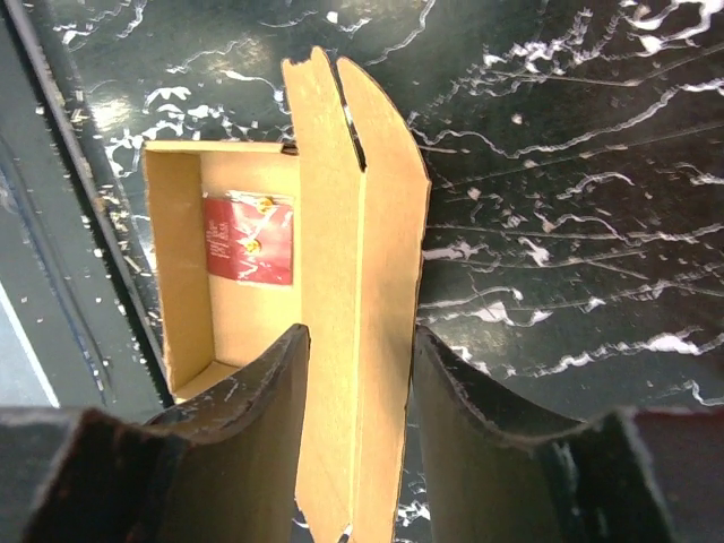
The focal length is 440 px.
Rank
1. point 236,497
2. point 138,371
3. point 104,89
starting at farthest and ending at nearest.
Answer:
1. point 138,371
2. point 104,89
3. point 236,497

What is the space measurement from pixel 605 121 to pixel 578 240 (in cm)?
6.9

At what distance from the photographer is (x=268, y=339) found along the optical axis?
346 millimetres

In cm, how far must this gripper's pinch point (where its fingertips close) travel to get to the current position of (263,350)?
21.9

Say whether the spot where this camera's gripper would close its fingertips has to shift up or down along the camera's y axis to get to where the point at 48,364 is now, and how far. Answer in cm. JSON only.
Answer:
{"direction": "down", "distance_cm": 6.4}

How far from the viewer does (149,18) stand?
0.291 m

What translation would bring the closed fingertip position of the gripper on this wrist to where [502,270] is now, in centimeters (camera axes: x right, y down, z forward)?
(9.0, -2.3, 13.7)

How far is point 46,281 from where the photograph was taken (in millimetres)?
381

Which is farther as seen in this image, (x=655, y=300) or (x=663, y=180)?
(x=655, y=300)

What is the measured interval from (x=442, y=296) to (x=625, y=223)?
4.65 inches

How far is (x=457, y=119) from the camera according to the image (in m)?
0.264

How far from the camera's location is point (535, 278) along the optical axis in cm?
28.2

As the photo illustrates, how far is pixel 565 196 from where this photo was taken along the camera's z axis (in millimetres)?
263

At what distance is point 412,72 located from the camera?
0.263 metres

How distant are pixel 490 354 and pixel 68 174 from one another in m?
0.350

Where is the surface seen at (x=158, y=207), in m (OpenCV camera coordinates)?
(-0.136, -0.045, 0.288)

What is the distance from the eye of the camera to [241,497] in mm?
64

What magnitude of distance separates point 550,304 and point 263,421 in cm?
25.0

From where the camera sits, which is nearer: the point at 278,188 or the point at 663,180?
the point at 663,180

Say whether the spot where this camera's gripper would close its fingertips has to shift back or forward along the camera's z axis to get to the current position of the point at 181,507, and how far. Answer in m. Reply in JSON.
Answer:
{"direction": "back", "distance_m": 0.098}

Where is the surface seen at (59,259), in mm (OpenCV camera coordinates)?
(-261, -14, 373)

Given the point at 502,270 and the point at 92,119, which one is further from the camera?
the point at 92,119

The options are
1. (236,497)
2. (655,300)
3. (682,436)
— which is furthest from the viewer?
(655,300)

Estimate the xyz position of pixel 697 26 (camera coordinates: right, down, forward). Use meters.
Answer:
(0.168, -0.127, 0.223)

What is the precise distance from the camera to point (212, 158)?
30.7 cm

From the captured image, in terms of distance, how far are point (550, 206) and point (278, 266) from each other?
0.186 meters
